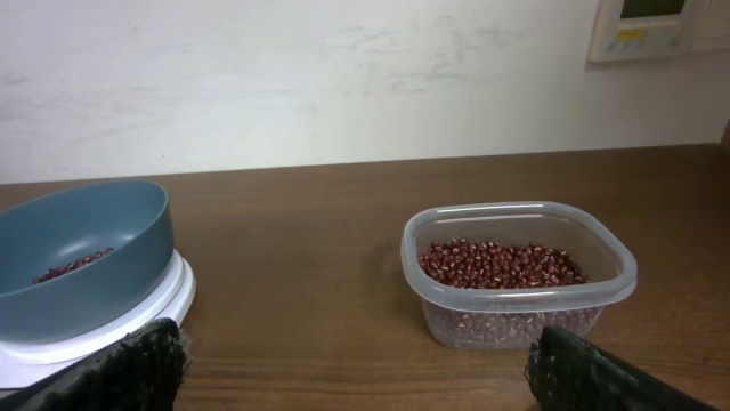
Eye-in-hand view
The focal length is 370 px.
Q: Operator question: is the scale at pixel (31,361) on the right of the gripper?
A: no
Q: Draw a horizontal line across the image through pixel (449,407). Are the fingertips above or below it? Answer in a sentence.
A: The fingertips appear above pixel (449,407) in the image.
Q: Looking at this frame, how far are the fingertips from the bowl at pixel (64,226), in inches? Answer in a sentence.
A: From the fingertips, the distance to the bowl at pixel (64,226) comes to 15.4 inches.
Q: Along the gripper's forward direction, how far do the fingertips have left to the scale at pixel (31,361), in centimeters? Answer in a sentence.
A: Depth-wise, along the approach, the scale at pixel (31,361) lies in front of the fingers by 12.5 centimeters.
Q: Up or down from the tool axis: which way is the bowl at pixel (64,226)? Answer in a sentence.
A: In the gripper's frame, pointing straight at the bowl at pixel (64,226) requires the gripper to move down.
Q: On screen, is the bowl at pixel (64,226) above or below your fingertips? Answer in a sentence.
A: In the photo, the bowl at pixel (64,226) is above the fingertips.
